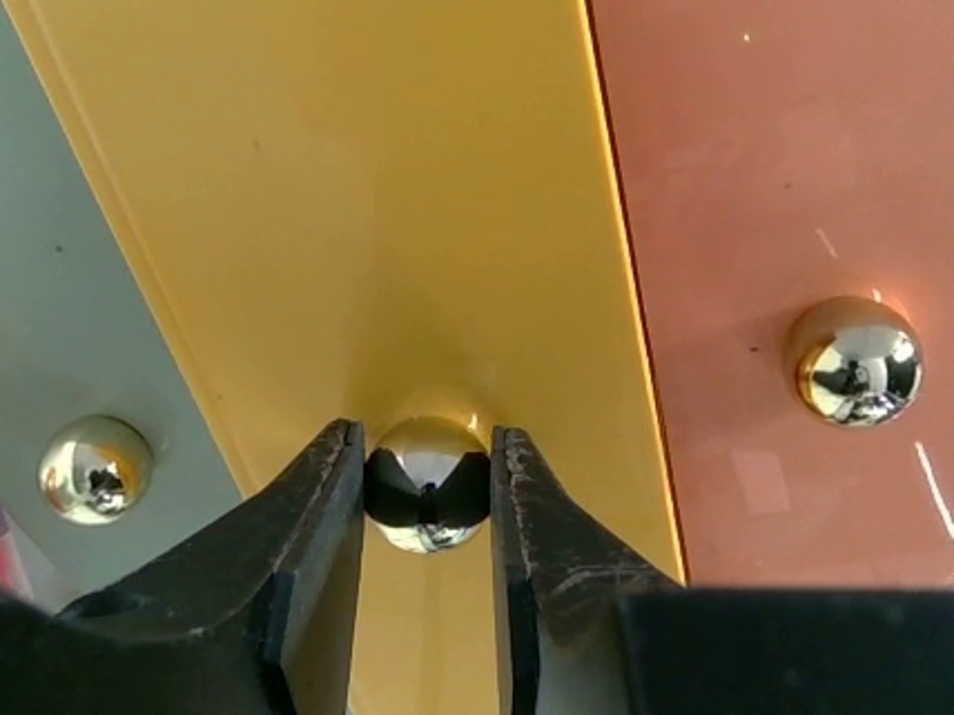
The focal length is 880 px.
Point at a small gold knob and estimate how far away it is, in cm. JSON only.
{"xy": [857, 353], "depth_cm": 14.8}
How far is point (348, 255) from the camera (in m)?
0.14
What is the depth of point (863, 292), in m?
0.15
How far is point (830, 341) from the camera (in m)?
0.15
